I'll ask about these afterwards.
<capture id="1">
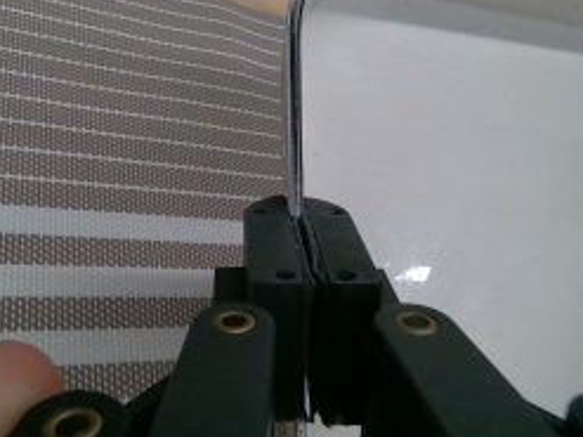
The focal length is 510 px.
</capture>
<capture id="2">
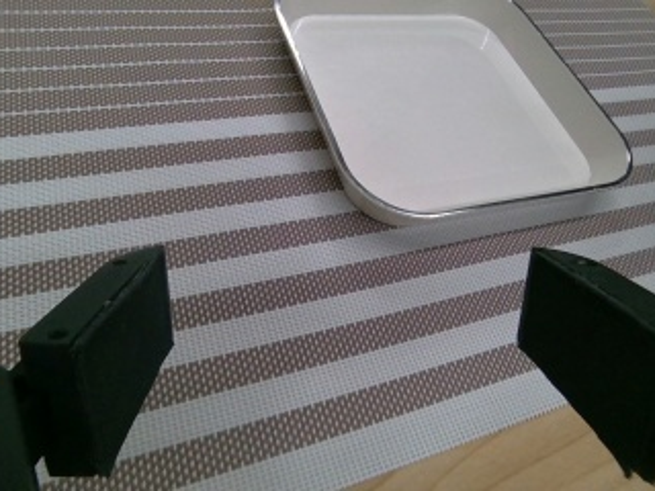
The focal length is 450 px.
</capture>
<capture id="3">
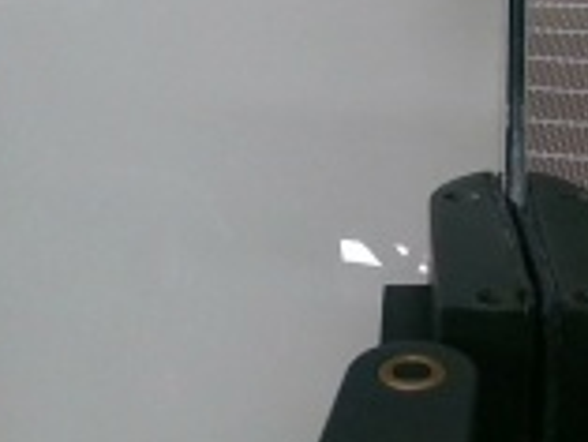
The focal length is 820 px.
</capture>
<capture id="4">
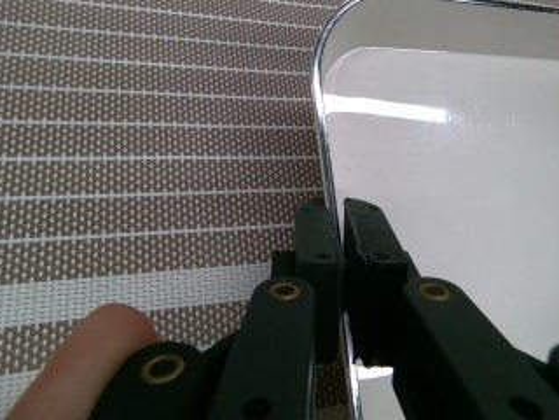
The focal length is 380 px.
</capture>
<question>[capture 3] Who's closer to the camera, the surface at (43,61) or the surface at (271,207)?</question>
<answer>Of the surface at (43,61) and the surface at (271,207), the lower depth value goes to the surface at (271,207).</answer>
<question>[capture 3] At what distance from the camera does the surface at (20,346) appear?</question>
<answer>The camera sees the surface at (20,346) at a depth of 0.182 metres.</answer>
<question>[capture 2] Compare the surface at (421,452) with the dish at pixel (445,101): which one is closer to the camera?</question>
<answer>Of the surface at (421,452) and the dish at pixel (445,101), nearest the camera position is the surface at (421,452).</answer>
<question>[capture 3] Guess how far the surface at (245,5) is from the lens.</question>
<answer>From where the picture was taken, the surface at (245,5) is about 0.168 metres away.</answer>
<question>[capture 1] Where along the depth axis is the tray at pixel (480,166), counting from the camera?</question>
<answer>The estimated depth of the tray at pixel (480,166) from the camera is 0.169 metres.</answer>
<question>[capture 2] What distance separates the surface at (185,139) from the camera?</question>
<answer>The image puts the surface at (185,139) at a depth of 0.183 metres.</answer>
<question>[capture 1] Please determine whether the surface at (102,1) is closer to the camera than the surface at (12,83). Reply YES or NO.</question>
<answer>NO</answer>
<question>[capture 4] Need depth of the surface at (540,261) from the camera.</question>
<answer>From where the picture was taken, the surface at (540,261) is about 0.141 metres away.</answer>
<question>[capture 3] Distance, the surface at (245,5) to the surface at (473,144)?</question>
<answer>Measured point to point, the surface at (245,5) and the surface at (473,144) are 0.062 metres apart.</answer>
